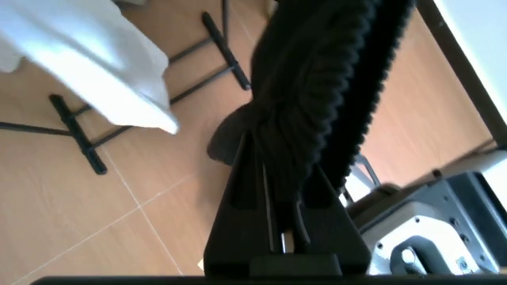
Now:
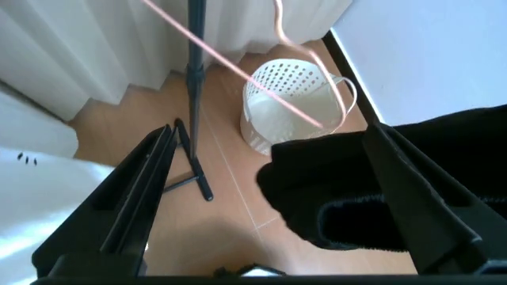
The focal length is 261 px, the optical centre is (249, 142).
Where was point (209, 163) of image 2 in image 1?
[242, 54]
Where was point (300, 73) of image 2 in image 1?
out of view
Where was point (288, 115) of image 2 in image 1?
out of view
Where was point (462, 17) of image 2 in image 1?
out of view
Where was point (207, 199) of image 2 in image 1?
[244, 88]
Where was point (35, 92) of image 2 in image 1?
out of view
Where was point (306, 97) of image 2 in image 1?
out of view
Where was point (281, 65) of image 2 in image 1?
out of view
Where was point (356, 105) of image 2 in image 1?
out of view
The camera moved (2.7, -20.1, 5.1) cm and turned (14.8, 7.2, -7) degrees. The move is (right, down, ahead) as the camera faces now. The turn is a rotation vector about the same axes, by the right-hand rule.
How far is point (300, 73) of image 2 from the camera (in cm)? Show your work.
Same point in image 1: out of view, so can't triangulate
Depth ≈ 115.4 cm
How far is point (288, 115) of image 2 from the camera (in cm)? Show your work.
Same point in image 1: out of view, so can't triangulate
Depth ≈ 134.8 cm
